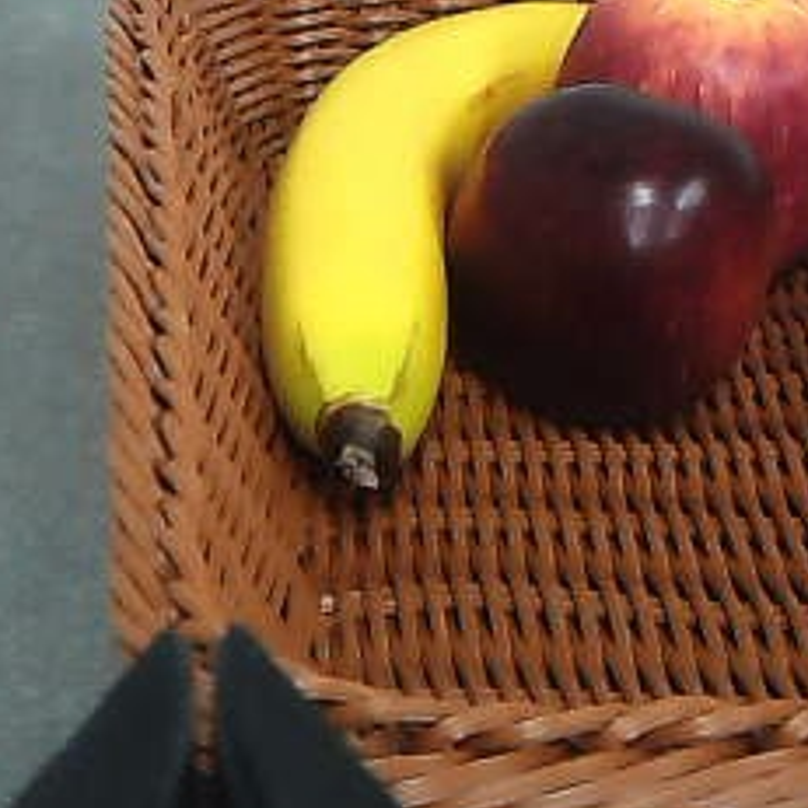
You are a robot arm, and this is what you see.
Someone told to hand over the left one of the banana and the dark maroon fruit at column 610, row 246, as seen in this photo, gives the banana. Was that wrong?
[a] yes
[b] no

[b] no

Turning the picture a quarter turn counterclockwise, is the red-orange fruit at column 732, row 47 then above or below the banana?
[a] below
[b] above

[b] above

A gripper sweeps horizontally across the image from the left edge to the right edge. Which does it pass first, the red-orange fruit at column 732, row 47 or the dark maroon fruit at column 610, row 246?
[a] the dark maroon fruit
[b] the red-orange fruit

[a] the dark maroon fruit

